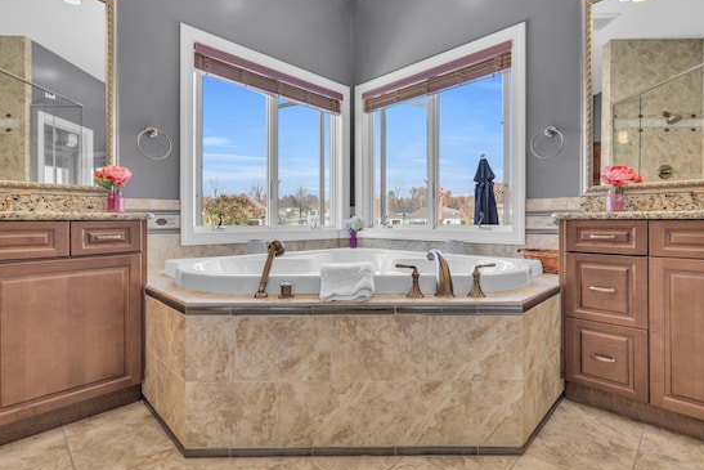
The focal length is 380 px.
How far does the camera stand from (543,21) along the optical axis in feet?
7.83

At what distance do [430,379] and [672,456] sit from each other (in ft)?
3.21

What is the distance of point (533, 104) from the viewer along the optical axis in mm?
2454

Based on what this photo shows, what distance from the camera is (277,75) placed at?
2.98 m

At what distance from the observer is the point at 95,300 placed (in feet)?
5.76

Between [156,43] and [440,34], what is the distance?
2.00 metres

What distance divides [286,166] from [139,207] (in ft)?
4.02

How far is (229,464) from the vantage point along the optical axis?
4.70ft

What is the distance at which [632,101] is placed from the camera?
213 cm

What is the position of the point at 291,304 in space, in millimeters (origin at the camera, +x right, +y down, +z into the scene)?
(-229, 263, 1463)

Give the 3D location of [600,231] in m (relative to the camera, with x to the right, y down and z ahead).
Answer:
(1.19, -0.02, 1.85)

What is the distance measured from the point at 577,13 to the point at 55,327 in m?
3.17

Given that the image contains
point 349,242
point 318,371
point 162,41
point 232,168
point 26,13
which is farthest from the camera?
point 349,242

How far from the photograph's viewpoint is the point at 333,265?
156cm

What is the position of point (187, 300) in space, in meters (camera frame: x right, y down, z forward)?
(-0.64, 0.26, 1.51)

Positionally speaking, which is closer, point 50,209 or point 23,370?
point 23,370

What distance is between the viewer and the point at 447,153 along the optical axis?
3.02 metres

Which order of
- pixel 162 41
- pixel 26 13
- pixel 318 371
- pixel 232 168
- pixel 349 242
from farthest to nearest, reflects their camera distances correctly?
pixel 349 242 → pixel 232 168 → pixel 162 41 → pixel 26 13 → pixel 318 371

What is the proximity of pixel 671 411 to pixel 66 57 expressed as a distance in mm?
3388

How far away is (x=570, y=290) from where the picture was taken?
1.94 m

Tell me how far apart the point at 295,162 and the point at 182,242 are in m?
1.20

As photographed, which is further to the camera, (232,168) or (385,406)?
(232,168)

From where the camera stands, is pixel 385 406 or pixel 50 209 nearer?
pixel 385 406
